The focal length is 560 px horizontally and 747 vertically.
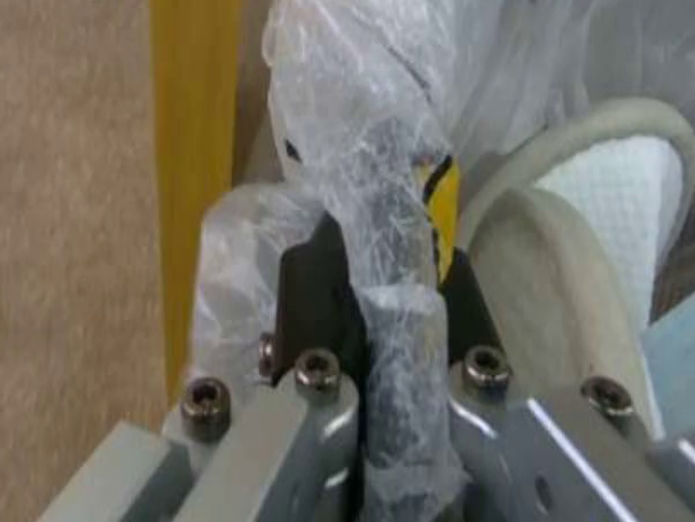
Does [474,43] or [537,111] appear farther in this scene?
[537,111]

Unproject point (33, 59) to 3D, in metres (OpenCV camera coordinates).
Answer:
(-0.312, -0.151, 0.532)

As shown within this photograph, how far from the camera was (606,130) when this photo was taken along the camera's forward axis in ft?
0.597

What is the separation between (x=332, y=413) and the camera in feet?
0.300

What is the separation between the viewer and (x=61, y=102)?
0.512m

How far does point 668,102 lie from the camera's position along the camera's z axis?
189mm

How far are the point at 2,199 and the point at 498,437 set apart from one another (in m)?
0.479

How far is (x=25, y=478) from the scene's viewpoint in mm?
356

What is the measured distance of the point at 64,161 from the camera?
0.482 m

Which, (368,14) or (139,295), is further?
(139,295)

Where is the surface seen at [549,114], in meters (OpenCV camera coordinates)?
(0.065, -0.036, 0.184)

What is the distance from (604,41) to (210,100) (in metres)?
0.120

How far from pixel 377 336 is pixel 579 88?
0.116 metres

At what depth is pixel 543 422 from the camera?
0.083 m

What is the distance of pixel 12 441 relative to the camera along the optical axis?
0.364 meters

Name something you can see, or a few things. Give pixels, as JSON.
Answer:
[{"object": "white slipper", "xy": [608, 191]}]

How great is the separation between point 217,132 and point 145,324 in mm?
291

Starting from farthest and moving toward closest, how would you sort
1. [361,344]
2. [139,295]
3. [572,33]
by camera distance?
[139,295]
[572,33]
[361,344]
